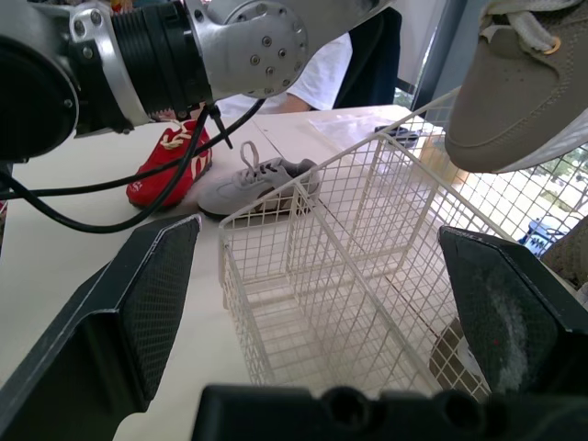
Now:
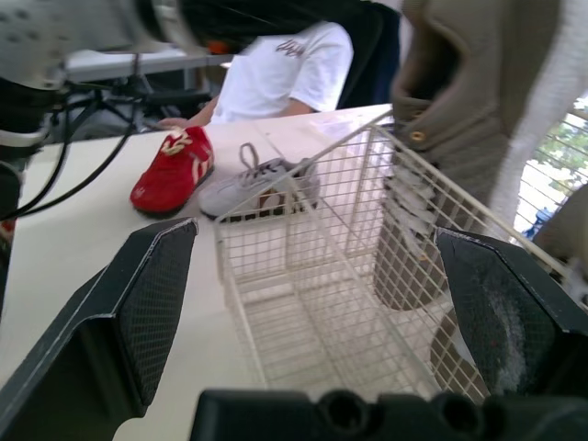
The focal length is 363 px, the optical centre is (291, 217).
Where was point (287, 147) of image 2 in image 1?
[285, 145]
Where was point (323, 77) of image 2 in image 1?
[322, 74]
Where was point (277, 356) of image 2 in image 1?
[277, 361]
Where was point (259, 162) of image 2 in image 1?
[259, 160]
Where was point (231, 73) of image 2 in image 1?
hidden
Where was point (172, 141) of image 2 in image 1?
[171, 134]
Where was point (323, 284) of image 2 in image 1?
[324, 288]
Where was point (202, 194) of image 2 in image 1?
[201, 190]
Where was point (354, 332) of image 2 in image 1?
[354, 337]
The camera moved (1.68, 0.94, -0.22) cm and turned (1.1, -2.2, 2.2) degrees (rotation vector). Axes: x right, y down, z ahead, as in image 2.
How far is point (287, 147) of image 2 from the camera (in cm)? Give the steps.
In image 1: (285, 145)
Lens distortion: small
Without the rotation = (285, 145) rotated by (-1.1, 2.2, -2.2) degrees = (296, 152)
Parallax in x = 296 − 287 = 9 px, too small to triangulate
Depth by eye ≈ 59.3 cm
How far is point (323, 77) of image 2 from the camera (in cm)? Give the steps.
In image 1: (322, 74)
Lens distortion: small
Without the rotation = (322, 74) rotated by (-1.1, 2.2, -2.2) degrees = (330, 80)
Parallax in x = 330 − 323 = 7 px, too small to triangulate
Depth by eye ≈ 91.3 cm
